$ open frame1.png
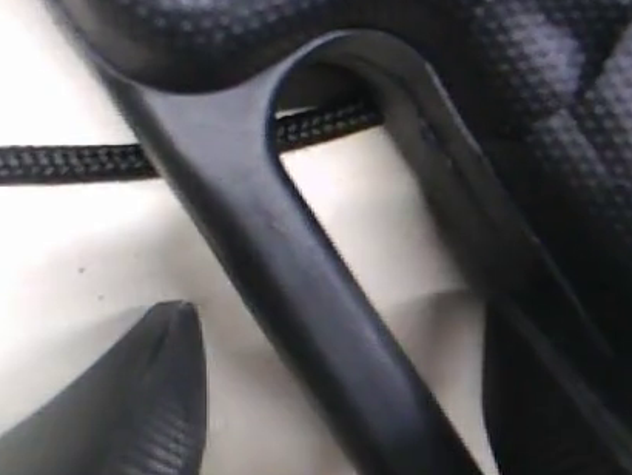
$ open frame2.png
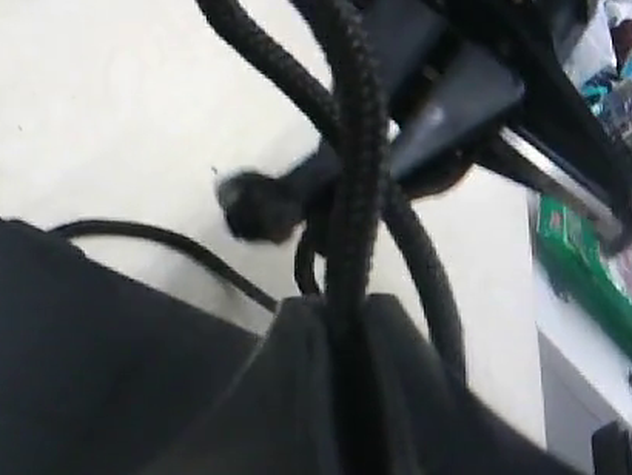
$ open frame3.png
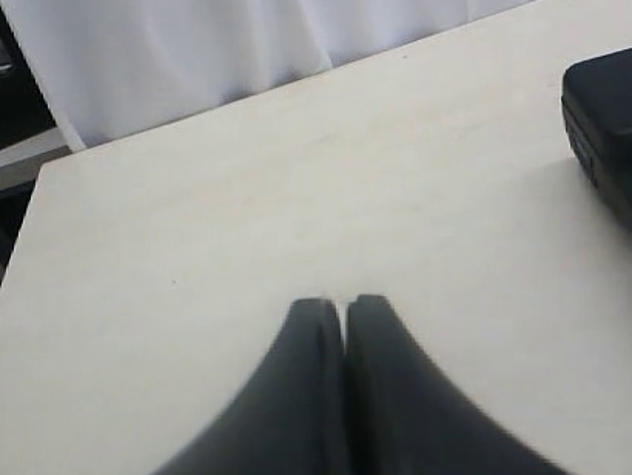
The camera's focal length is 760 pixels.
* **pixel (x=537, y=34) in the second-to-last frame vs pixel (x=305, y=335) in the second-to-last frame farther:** pixel (x=537, y=34) in the second-to-last frame
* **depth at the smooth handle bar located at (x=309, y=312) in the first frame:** 9.6 centimetres
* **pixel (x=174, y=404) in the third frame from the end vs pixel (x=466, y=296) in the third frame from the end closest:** pixel (x=174, y=404) in the third frame from the end
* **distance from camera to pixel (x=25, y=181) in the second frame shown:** 33.4 centimetres
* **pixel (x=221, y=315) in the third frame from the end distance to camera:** 13.5 centimetres
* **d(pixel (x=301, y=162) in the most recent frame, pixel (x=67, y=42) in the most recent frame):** 22.8 centimetres
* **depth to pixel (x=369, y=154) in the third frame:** 53.4 centimetres
